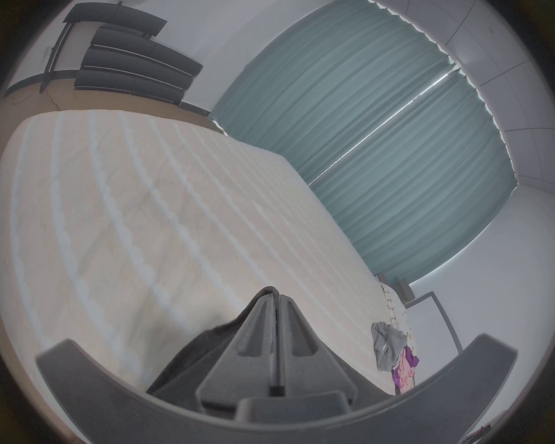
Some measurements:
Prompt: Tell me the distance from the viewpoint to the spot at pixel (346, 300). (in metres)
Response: 0.487 m

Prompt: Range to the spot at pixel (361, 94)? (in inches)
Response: 41.2 in

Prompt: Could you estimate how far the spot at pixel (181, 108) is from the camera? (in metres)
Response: 1.304 m

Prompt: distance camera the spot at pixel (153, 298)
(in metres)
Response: 0.130 m

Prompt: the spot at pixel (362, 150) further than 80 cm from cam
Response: yes

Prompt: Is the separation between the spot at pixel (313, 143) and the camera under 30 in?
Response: no

